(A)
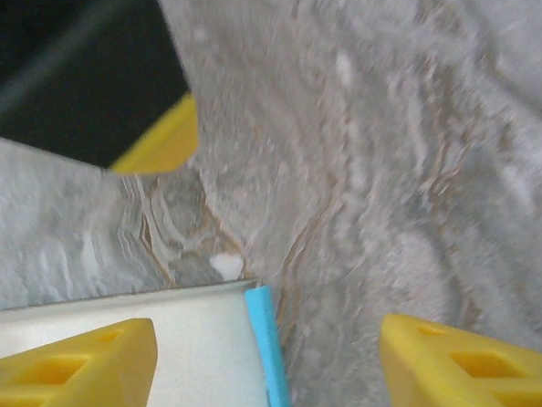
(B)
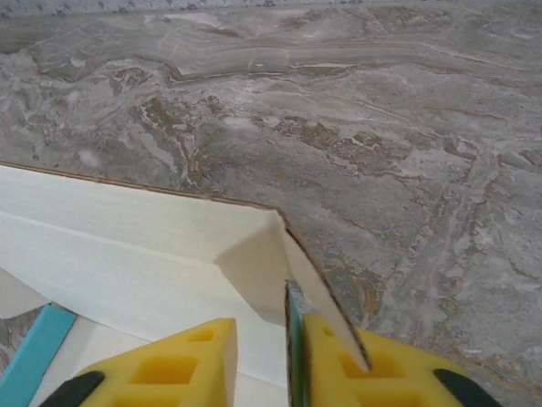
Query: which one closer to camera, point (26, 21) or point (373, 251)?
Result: point (373, 251)
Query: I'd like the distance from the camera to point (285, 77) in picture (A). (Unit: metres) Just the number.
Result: 0.267
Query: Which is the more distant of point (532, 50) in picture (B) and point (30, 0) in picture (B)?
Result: point (30, 0) in picture (B)
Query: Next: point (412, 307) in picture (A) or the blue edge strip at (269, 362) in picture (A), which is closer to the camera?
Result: blue edge strip at (269, 362) in picture (A)
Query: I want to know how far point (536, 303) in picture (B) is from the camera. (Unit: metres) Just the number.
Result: 0.226
